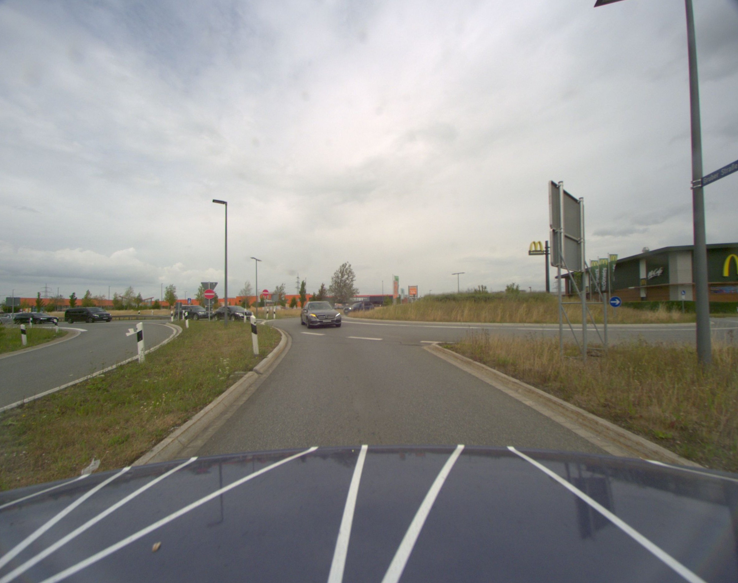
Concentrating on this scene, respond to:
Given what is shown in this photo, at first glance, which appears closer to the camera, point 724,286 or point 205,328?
point 205,328

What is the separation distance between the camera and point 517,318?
1539cm

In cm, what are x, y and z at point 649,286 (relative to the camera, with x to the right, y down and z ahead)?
(4576, -64, 4730)

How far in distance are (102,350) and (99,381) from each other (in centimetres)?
771

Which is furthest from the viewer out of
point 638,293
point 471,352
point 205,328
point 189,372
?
point 638,293

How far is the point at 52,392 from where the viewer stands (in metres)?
5.48

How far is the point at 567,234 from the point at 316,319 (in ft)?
37.2

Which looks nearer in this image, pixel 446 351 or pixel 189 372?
pixel 189 372

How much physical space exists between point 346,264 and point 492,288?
40.3 meters

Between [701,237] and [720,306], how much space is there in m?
48.8

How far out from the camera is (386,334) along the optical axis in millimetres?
12776

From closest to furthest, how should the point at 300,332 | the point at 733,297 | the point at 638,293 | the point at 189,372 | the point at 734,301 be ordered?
1. the point at 189,372
2. the point at 300,332
3. the point at 734,301
4. the point at 733,297
5. the point at 638,293

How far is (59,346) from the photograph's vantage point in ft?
44.3

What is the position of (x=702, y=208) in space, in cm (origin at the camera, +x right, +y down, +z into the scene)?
(539, -132, 475)

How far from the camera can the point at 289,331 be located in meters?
14.9

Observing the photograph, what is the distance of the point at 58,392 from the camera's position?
17.9 feet

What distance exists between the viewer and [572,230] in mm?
6022

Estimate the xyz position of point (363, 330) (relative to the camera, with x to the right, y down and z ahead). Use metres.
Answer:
(-0.29, 2.05, 14.60)

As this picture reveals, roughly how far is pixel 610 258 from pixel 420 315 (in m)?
48.9

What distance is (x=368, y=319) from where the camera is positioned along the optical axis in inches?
813

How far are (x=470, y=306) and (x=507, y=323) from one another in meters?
4.80

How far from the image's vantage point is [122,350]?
425 inches
